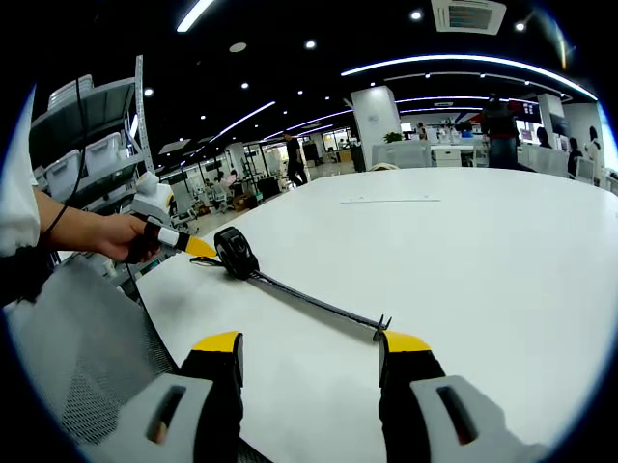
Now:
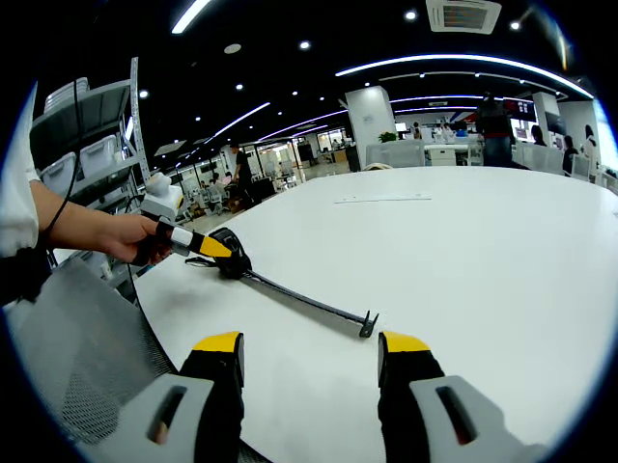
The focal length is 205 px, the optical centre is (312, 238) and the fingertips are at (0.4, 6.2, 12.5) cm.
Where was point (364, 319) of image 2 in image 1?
[378, 323]
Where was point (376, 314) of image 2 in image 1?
[389, 318]
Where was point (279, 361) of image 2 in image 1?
[282, 362]
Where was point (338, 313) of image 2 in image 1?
[351, 317]
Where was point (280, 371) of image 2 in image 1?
[282, 372]
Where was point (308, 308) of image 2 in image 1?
[317, 310]
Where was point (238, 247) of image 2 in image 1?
[246, 247]
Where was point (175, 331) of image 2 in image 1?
[178, 331]
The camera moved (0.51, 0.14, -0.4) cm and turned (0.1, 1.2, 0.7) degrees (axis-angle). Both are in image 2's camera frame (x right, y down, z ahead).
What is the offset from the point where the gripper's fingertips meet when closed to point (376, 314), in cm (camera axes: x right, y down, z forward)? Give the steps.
Same point in image 1: (389, 318)
Lens distortion: small
Without the rotation = (389, 318) rotated by (-0.1, -1.2, -0.7) degrees = (385, 317)
Parallax in x = 385 − 376 = 9 px, too small to triangulate
Depth ≈ 20.0 cm
Right of the camera ≈ 6.8 cm
Down from the camera ≈ 8.1 cm
From the fingertips = (right, down, depth) − fingertips = (6.8, 8.1, 20.0) − (0.4, 6.2, 12.5) = (6.4, 1.9, 7.5) cm
Between the fingers? no
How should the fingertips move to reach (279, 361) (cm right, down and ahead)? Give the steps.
Same point in image 1: (282, 362)
Lens distortion: too large to triangulate
Depth ≈ 17.2 cm
Right of the camera ≈ -3.2 cm
Down from the camera ≈ 12.0 cm
From the fingertips = (right, down, depth) − fingertips = (-3.2, 12.0, 17.2) − (0.4, 6.2, 12.5) = (-3.6, 5.8, 4.7) cm
Between the fingers? no
